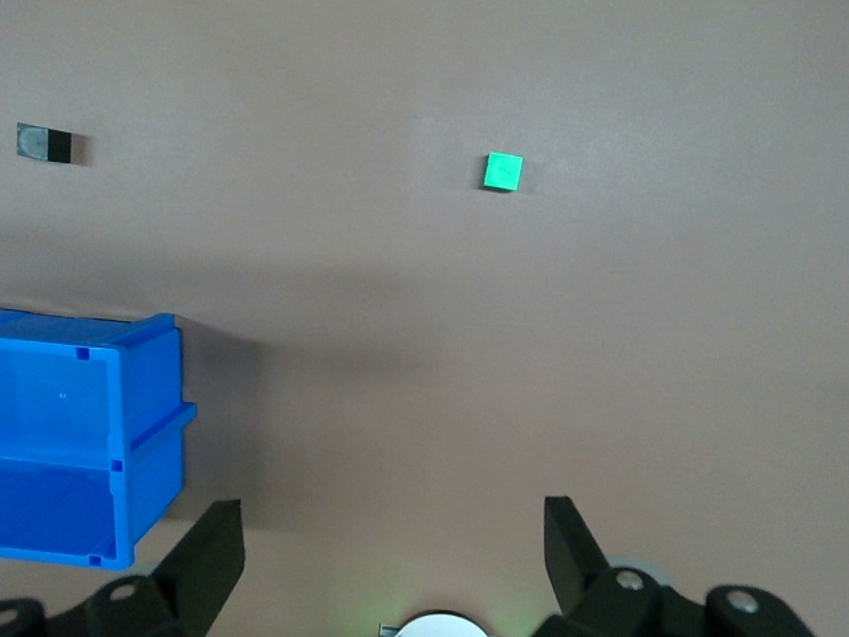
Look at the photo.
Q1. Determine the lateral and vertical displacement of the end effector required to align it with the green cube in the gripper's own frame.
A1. right 0.094 m / up 0.168 m

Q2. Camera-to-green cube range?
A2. 0.546 m

